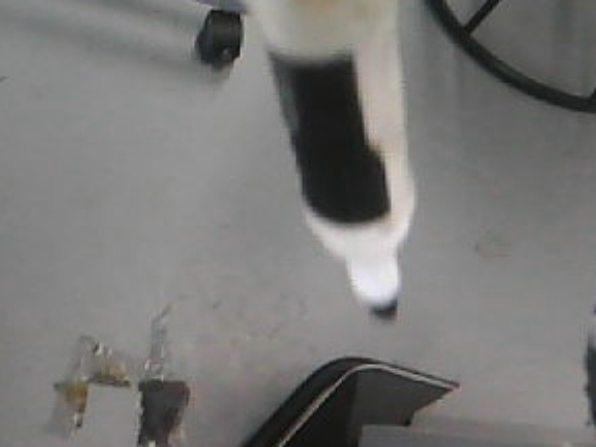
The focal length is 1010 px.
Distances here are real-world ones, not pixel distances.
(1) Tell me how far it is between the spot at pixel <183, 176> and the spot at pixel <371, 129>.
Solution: roughly 1010 mm
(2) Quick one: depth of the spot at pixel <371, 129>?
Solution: roughly 115 mm
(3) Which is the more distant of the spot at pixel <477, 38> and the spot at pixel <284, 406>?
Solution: the spot at pixel <477, 38>
